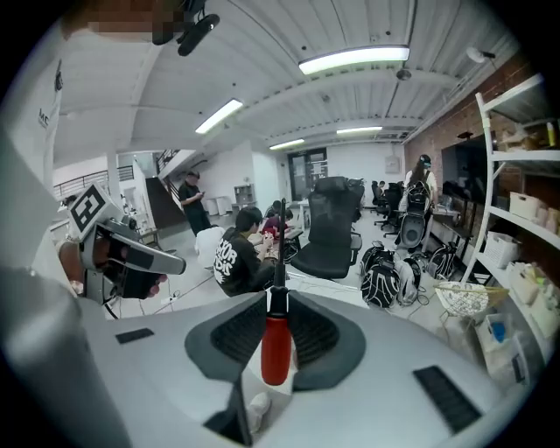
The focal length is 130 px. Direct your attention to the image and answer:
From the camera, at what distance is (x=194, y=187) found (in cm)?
201.9

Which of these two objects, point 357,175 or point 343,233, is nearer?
point 343,233

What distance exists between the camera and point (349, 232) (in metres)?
1.18

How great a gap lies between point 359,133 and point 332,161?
57.80 inches

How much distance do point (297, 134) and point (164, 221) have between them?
5370 millimetres

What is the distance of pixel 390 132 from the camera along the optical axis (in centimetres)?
271.5

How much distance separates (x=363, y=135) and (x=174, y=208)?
7479 millimetres

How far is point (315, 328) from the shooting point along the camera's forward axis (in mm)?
68

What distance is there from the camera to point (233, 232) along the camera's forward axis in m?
1.06

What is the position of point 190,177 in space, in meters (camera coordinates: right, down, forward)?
(-1.524, -0.837, 1.887)

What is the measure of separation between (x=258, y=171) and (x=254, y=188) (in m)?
0.58

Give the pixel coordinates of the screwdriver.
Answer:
(276,350)

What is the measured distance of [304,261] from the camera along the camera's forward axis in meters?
1.12

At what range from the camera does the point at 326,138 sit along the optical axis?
3662mm

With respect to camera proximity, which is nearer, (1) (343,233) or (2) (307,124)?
(1) (343,233)

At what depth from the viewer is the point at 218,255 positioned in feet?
3.36

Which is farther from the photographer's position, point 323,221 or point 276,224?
point 276,224

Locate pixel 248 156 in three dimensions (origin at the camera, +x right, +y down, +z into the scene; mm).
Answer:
(-971, -2143, 3656)
